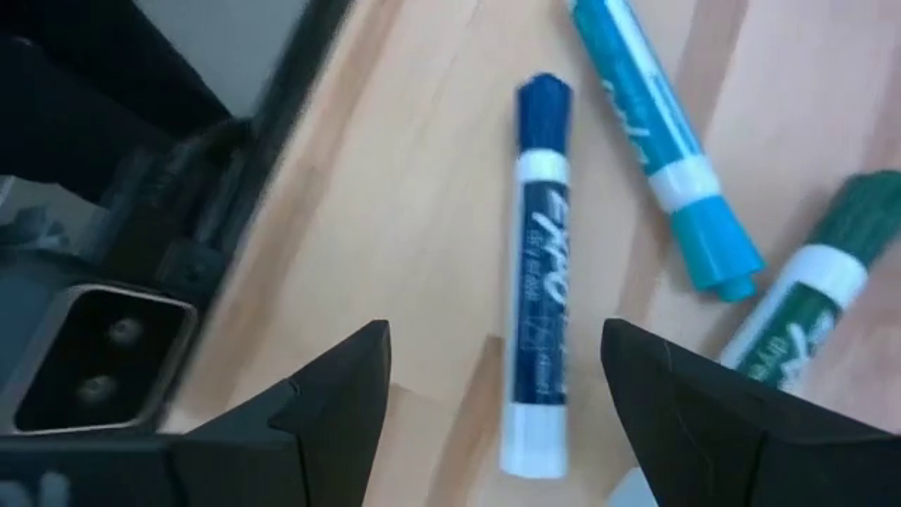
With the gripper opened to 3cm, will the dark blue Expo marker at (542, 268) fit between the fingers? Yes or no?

Yes.

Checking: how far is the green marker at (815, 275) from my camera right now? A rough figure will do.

Roughly 12cm from the viewpoint.

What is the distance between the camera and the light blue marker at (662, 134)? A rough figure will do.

That's 13cm.

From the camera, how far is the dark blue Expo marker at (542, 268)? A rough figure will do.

Roughly 13cm from the viewpoint.

